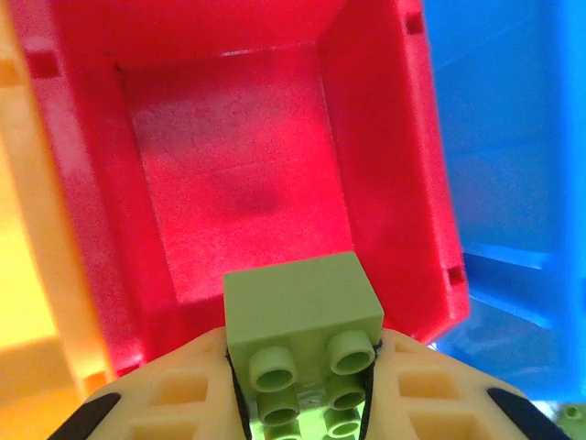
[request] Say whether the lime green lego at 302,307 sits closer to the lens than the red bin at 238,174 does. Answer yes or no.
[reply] yes
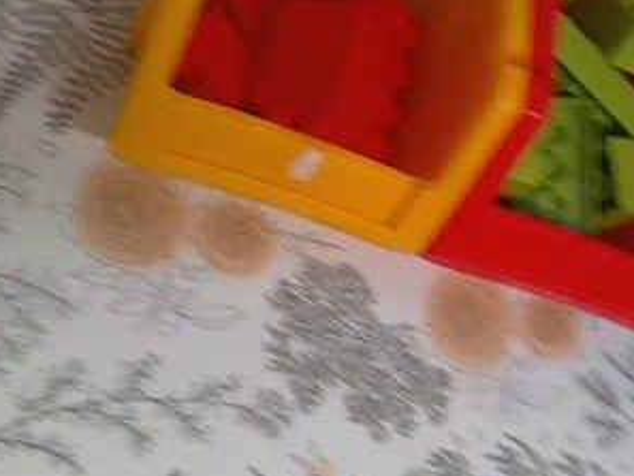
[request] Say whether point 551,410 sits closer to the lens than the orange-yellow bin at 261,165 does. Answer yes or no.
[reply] no
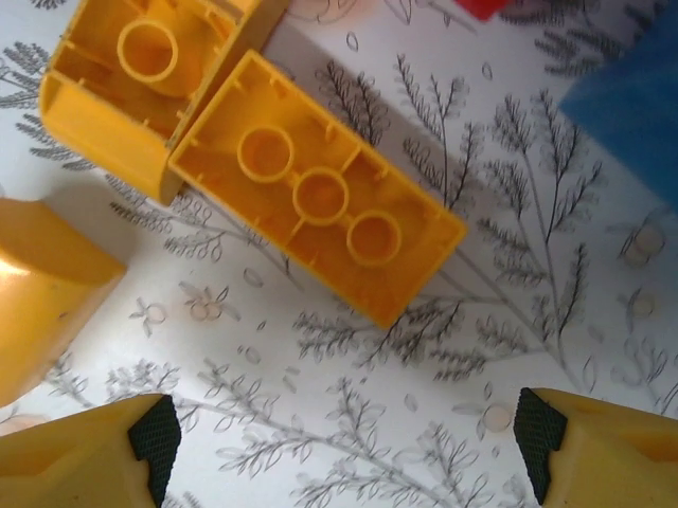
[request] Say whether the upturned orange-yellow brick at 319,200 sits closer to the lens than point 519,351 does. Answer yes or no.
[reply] yes
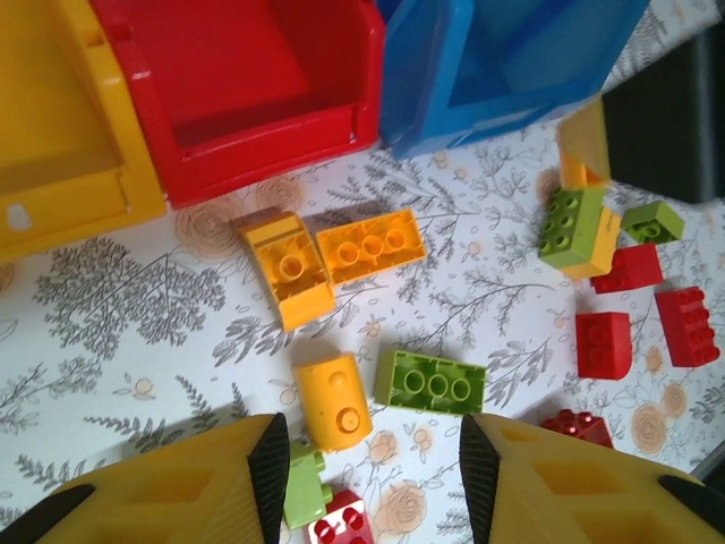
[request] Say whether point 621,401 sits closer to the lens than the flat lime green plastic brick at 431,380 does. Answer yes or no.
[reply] no
